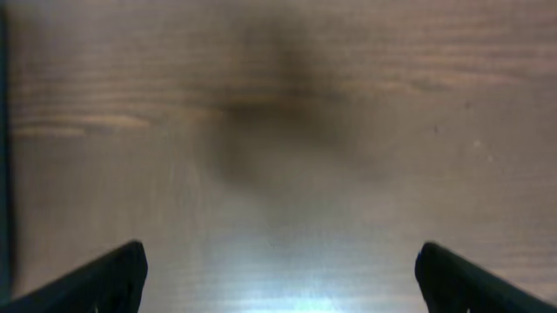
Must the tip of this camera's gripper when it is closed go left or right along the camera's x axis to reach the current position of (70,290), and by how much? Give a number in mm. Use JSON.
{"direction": "left", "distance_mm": 46}

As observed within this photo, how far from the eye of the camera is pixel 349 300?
0.764 ft

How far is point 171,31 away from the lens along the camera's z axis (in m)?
0.268

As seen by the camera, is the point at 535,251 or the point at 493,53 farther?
the point at 493,53

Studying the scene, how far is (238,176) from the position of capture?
0.814ft

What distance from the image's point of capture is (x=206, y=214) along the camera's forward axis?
24.4 centimetres

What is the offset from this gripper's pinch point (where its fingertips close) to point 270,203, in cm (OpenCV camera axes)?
(-0.9, 0.6, 14.9)

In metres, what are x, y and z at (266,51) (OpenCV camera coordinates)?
(-0.014, -0.099, 0.264)

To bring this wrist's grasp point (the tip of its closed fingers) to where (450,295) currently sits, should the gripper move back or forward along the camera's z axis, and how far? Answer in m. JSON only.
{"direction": "back", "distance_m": 0.017}

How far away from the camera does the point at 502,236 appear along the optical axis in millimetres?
239

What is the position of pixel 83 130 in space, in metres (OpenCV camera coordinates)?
(-0.180, -0.024, 0.255)

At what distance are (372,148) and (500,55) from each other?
0.153 meters

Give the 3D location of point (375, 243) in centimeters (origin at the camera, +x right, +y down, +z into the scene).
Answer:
(8.0, 7.3, 23.9)

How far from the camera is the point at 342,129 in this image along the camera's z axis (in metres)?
0.253

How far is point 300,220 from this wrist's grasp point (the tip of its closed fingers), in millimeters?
150

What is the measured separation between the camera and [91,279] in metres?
0.069

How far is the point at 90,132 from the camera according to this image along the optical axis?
255 millimetres

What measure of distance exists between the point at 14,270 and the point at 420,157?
14.30 inches

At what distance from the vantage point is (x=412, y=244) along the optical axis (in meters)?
0.239

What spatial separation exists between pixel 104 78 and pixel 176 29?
0.268 feet

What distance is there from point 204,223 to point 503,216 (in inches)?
10.12

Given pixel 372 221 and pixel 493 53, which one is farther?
pixel 493 53

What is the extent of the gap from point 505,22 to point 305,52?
0.193 meters

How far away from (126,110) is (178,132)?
53 mm

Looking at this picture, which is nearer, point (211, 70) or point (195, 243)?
point (195, 243)
